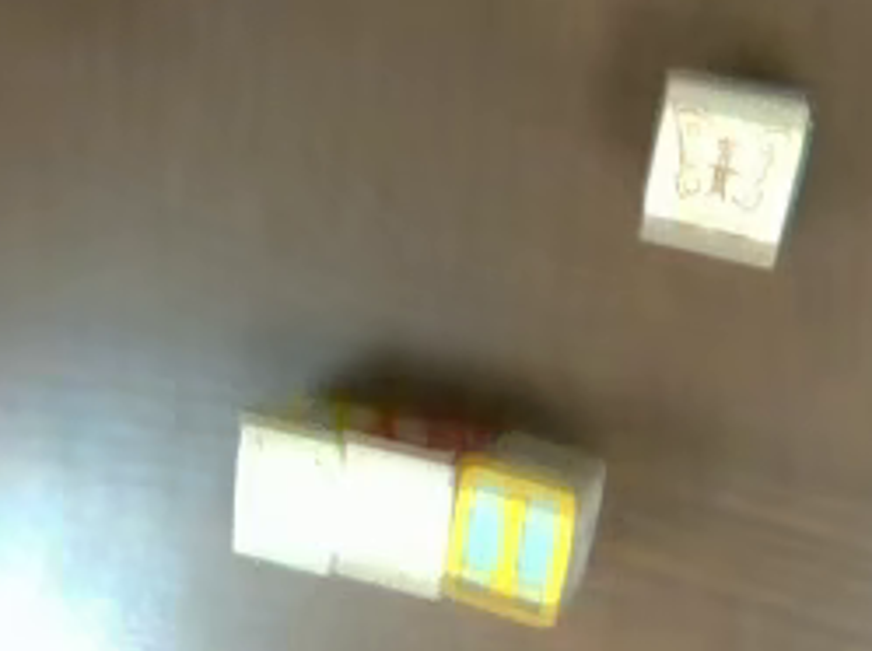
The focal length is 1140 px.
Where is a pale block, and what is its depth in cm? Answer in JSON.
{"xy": [733, 124], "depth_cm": 24.6}
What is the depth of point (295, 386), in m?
0.325
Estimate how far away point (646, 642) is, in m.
0.305
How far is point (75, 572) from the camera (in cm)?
36.1
